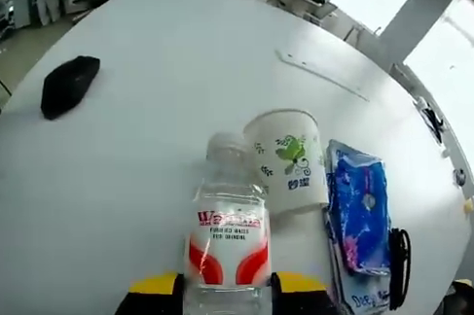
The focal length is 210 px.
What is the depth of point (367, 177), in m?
0.204
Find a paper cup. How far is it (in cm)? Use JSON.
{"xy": [283, 136], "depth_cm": 15.7}
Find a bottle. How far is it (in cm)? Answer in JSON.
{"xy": [232, 265], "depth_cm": 10.3}
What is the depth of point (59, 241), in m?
0.120
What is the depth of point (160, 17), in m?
0.313
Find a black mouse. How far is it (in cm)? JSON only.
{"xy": [67, 84], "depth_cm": 14.8}
